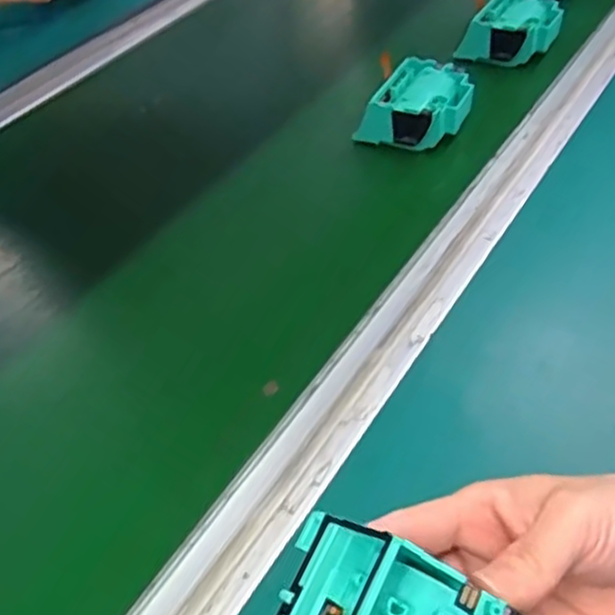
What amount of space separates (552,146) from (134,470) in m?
0.601

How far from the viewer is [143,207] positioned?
0.798 m

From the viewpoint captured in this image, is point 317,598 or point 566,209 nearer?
point 317,598

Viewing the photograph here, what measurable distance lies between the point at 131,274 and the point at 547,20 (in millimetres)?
520

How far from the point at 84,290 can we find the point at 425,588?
0.675 metres

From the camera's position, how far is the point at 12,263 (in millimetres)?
791

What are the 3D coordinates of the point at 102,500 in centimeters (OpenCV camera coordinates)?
(-23.6, 22.0, 83.7)

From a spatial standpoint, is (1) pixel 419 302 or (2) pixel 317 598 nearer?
(2) pixel 317 598

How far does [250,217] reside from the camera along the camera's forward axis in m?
0.772

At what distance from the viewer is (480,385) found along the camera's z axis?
109.5 cm

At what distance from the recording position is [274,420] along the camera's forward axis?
0.878 m

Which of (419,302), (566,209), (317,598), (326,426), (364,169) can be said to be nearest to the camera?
(317,598)

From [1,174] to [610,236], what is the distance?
0.855 meters

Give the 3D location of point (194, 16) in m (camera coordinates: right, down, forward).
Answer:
(-0.131, -0.337, 0.781)

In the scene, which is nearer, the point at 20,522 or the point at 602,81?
the point at 602,81

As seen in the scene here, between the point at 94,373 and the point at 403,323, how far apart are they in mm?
530

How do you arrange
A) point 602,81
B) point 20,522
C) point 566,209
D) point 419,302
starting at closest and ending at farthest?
point 419,302
point 602,81
point 20,522
point 566,209

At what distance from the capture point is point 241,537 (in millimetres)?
336

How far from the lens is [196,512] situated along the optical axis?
2.848 feet

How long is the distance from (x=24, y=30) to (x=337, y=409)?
0.634m

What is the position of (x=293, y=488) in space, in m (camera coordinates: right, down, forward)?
(-0.007, 0.087, 0.351)

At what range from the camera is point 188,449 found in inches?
34.15

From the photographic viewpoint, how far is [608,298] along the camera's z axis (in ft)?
3.662
